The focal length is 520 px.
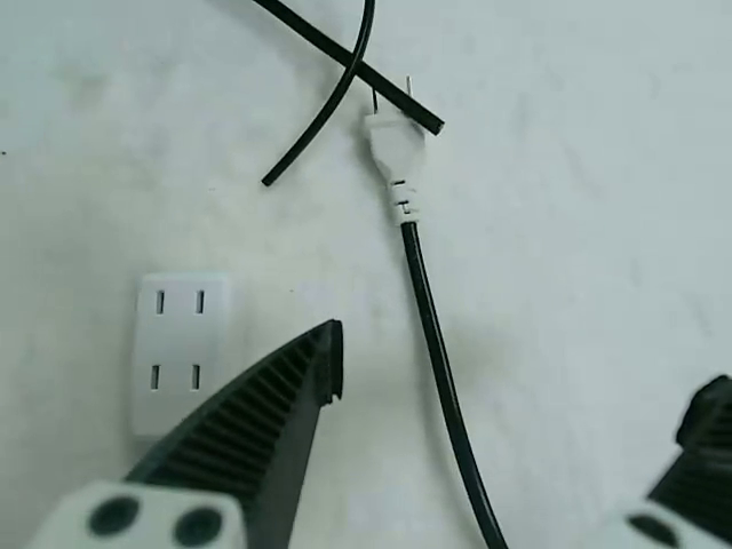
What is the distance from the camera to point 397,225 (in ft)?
0.583

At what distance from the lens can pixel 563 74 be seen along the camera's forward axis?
192 mm

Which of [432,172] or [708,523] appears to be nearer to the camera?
[708,523]

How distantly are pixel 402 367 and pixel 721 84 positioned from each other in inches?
6.14

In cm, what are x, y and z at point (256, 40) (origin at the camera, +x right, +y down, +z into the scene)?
(-4.0, -8.7, 20.1)

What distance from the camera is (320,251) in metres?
0.179

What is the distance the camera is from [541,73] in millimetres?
192

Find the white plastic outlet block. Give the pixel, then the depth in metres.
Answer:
(181, 349), 0.150 metres

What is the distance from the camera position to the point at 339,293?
0.574 ft

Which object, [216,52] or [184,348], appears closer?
[184,348]

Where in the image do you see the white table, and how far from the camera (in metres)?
[595,172], 0.182 metres

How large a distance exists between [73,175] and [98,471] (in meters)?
0.104

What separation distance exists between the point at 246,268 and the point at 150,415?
5.5cm

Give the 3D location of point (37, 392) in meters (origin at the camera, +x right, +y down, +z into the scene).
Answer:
(-0.106, 0.041, 0.171)

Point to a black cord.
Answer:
[391, 150]

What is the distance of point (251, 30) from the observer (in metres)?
0.202

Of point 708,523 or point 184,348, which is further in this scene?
point 184,348

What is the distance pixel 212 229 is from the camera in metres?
0.183

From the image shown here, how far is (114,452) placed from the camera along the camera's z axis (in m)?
0.165

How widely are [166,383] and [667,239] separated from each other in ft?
0.547
